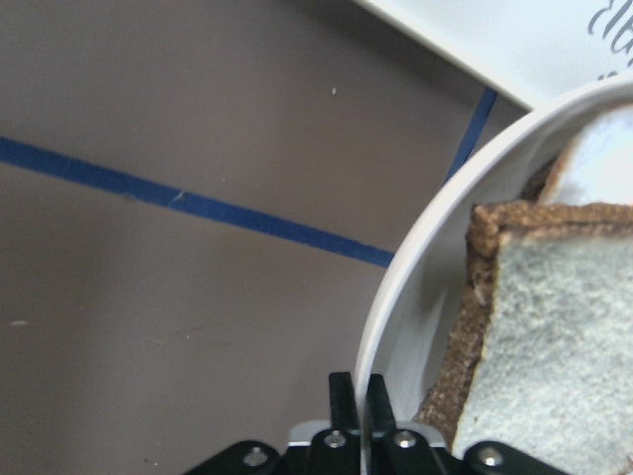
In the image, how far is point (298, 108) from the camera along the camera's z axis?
0.21m

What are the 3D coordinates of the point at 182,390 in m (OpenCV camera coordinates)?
(-0.072, 0.080, 0.243)

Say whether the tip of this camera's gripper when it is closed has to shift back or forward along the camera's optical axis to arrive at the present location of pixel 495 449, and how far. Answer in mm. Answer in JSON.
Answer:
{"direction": "back", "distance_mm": 55}

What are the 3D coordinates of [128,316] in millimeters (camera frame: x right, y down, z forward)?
(-91, 37, 219)

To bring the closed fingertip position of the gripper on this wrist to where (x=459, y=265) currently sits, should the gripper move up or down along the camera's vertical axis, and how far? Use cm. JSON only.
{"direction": "up", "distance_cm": 4.8}

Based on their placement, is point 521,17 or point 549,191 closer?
point 549,191

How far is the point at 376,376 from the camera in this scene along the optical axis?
6.05 inches

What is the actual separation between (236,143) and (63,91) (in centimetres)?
7.1

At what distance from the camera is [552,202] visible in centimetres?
14.3

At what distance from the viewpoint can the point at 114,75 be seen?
0.18m

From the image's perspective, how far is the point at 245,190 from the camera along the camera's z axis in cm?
21.8

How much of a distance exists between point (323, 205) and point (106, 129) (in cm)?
10.5

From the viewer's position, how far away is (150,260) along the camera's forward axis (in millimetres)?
214

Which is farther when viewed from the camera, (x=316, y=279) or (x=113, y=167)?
(x=316, y=279)

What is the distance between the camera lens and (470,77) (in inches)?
9.41

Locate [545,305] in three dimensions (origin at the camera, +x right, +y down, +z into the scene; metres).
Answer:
(0.065, 0.019, 0.131)

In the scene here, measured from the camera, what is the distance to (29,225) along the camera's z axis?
0.629 ft

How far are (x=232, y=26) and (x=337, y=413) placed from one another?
158 mm

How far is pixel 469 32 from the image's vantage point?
22.8 cm

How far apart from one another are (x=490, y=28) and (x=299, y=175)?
4.81 inches

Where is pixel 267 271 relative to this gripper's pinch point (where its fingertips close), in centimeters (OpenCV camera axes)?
(-3.9, -4.1, 7.6)

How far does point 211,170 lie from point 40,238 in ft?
0.25

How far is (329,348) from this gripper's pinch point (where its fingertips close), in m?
0.10

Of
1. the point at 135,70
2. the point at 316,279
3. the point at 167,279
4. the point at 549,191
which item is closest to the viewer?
the point at 549,191

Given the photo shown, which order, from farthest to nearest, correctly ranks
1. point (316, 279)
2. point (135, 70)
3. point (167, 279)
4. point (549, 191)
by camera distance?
point (316, 279)
point (167, 279)
point (135, 70)
point (549, 191)

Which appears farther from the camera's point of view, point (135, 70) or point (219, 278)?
point (219, 278)

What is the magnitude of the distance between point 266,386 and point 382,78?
17.5 cm
